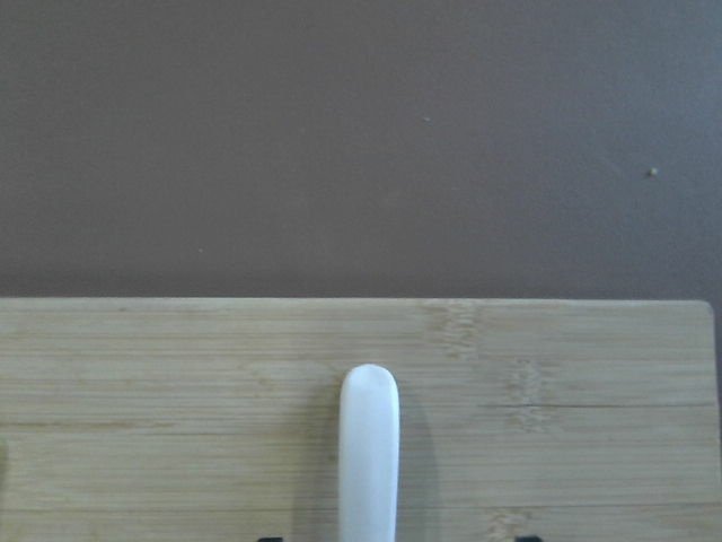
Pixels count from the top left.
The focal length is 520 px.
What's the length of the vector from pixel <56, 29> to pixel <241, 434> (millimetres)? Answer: Around 155 millimetres.
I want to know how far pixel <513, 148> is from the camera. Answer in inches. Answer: Maybe 7.4 inches.
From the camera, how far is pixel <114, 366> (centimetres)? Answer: Roughly 15.7 centimetres.
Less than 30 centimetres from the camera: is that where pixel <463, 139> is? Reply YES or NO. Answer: YES
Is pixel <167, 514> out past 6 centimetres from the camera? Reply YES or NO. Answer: YES
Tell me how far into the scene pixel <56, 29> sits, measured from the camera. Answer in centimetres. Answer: Close to 18.5 centimetres.
